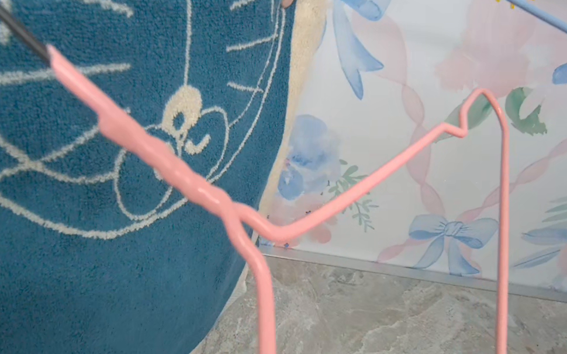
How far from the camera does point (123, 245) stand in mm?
219

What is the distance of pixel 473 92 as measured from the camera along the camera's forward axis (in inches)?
20.81

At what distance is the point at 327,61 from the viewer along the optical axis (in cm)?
50.3

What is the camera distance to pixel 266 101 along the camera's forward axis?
0.30 metres

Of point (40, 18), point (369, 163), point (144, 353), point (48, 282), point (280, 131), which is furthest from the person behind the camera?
point (369, 163)

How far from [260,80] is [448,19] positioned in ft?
1.04

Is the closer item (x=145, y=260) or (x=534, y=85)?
(x=145, y=260)

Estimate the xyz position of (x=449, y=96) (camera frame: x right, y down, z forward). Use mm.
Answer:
(220, -99, 536)

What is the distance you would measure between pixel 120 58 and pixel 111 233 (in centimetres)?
9.0

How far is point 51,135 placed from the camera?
15.3 centimetres

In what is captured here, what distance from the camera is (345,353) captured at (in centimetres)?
51.0

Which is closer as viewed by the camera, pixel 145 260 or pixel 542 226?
pixel 145 260

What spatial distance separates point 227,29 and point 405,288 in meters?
0.53

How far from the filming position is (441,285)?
0.65 meters

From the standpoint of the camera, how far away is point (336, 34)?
48.6 centimetres

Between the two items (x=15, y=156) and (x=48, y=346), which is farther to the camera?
(x=48, y=346)

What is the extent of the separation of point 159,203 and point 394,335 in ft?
1.44

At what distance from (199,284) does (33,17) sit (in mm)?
231

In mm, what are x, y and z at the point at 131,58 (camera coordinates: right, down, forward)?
(-66, -48, 170)

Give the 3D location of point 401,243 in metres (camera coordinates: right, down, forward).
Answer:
(0.199, 0.107, 0.670)

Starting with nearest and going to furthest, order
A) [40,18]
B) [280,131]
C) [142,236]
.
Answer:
1. [40,18]
2. [142,236]
3. [280,131]

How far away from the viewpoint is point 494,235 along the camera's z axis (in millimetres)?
669

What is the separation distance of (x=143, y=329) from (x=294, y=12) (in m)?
0.24
